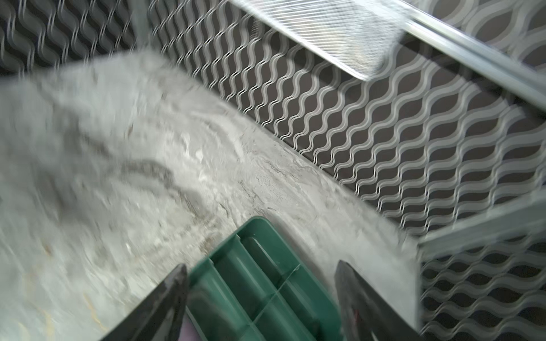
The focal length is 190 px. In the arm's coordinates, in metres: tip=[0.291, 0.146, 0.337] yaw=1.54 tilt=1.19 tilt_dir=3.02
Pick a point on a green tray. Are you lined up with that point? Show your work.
Green tray: pixel (256, 297)
Spot straight below the gripper: (223, 322)
Offset right in the image: about 0.053 m
Offset up in the image: about 0.033 m
Image right, in the arm's axes = (cos(yaw), sin(yaw)) = (cos(1.54), sin(1.54)) = (0.031, 1.000)
Image up, in the arm's axes = (-sin(yaw), cos(yaw)) = (-1.000, 0.031)
Move = offset right * image right + offset up * image up = 0.053 * (0.031, 1.000) + 0.033 * (-1.000, 0.031) = (-0.031, 0.054) m
Goal = tip + move = (0.291, 0.146) + (-0.031, 0.054) = (0.260, 0.200) m
Distance to move = sqrt((-0.031)^2 + 0.054^2) = 0.062 m
Lined up (within 0.02 m)? 0.062 >= 0.02, so no
